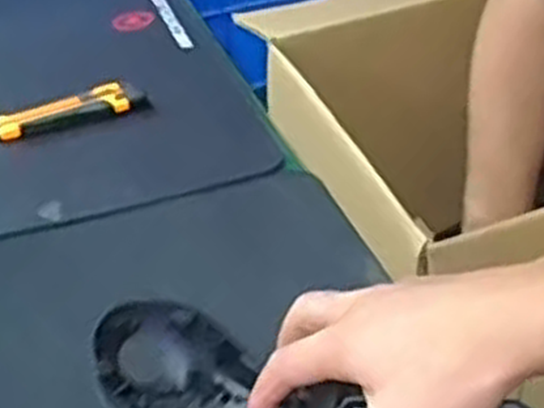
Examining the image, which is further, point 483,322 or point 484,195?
point 484,195

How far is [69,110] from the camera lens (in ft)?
3.087

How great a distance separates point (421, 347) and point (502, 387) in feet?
0.116

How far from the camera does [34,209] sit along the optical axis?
0.821 m

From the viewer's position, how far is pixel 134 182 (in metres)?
0.844

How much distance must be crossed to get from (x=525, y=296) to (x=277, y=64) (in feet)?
1.751

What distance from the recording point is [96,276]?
2.297 ft

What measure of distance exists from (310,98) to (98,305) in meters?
0.255

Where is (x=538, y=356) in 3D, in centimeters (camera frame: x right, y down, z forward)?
(10.2, 5.9, 37.6)

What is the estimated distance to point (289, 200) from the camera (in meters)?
0.790

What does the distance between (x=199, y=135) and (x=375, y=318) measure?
1.662ft

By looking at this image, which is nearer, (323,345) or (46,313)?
(323,345)

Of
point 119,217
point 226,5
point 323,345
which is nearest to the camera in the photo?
point 323,345

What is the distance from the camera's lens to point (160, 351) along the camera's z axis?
0.527 meters

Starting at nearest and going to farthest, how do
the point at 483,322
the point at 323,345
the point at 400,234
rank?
the point at 483,322 → the point at 323,345 → the point at 400,234

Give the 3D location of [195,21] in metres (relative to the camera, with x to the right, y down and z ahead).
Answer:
(-0.087, -0.207, 1.122)

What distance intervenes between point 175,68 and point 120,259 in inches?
14.66

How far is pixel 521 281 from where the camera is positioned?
15.36 inches

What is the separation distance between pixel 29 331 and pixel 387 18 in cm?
45.9

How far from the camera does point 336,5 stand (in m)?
1.003

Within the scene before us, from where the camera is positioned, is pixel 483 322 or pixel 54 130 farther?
pixel 54 130

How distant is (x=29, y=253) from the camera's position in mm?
759

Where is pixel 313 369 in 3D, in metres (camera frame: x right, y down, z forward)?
(0.019, 0.075, 0.446)
